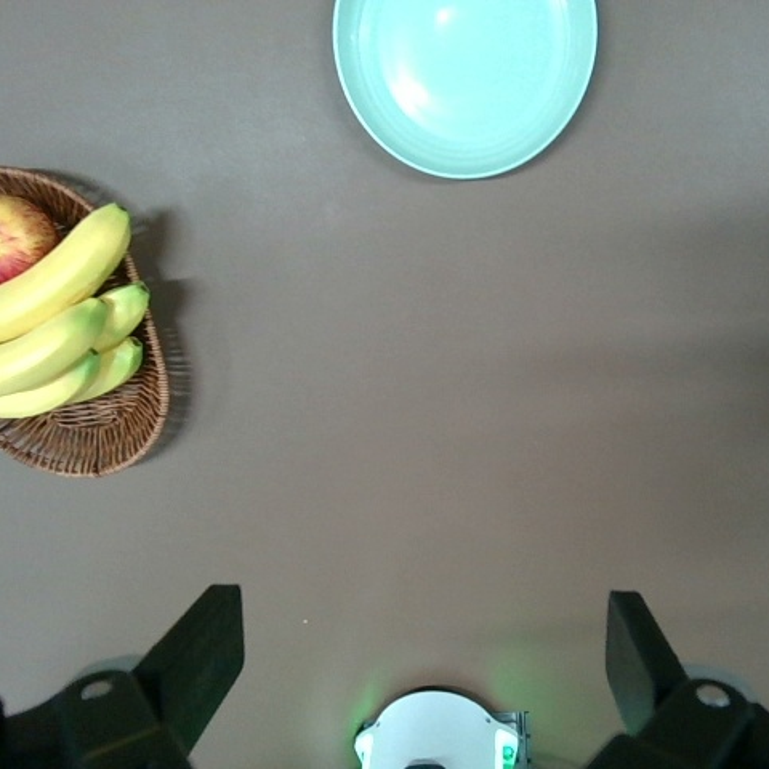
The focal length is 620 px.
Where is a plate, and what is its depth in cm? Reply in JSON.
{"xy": [465, 87], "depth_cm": 49.1}
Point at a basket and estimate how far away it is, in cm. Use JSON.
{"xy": [92, 439], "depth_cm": 59.1}
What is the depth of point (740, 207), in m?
0.521
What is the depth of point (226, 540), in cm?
64.5
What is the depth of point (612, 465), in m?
0.604
